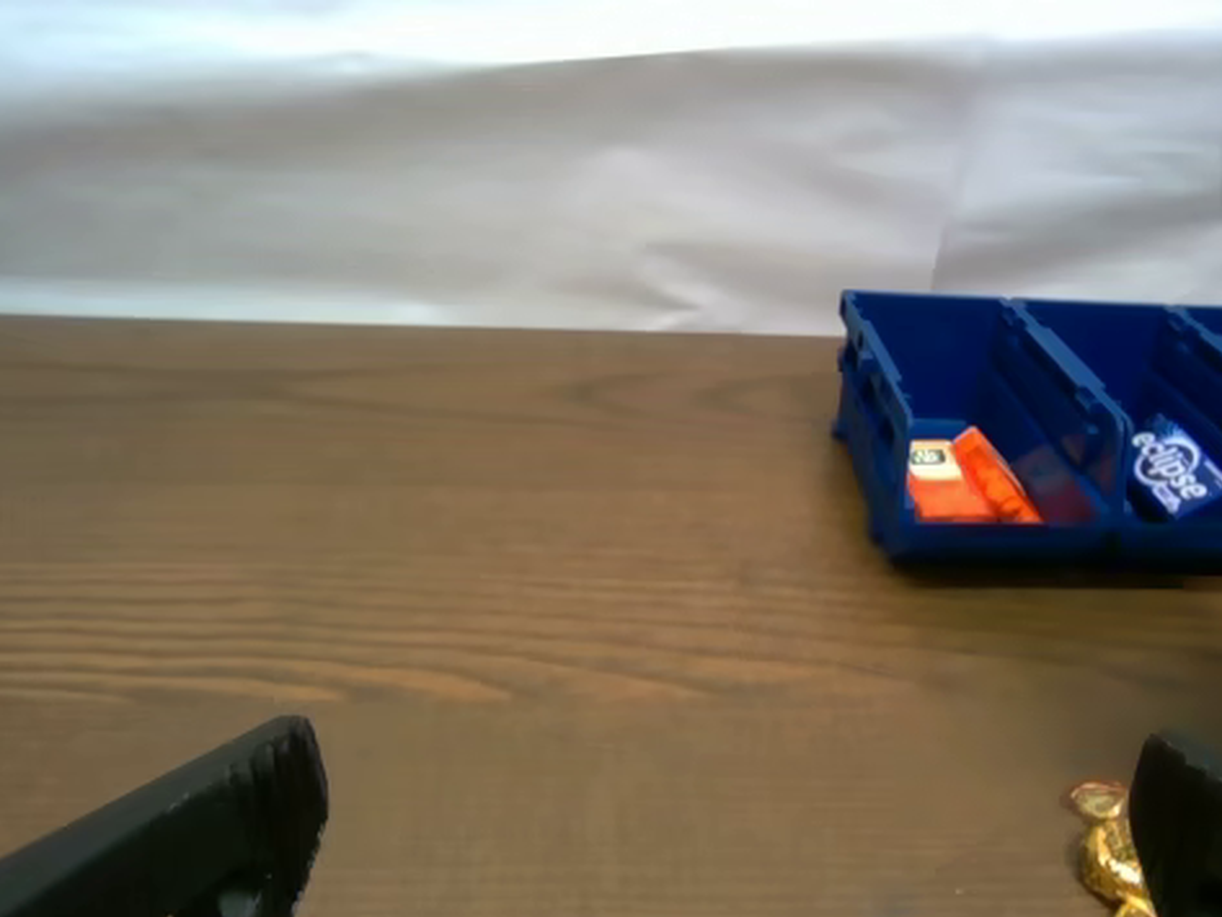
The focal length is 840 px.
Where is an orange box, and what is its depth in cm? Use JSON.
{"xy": [983, 466], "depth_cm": 42.1}
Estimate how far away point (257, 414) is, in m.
0.496
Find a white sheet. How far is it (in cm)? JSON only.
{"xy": [536, 164], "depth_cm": 56.1}
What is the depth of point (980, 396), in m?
0.504
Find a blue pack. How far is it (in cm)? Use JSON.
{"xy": [1179, 481], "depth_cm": 41.6}
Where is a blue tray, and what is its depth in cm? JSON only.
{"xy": [1052, 373], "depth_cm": 41.0}
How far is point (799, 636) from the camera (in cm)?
36.1
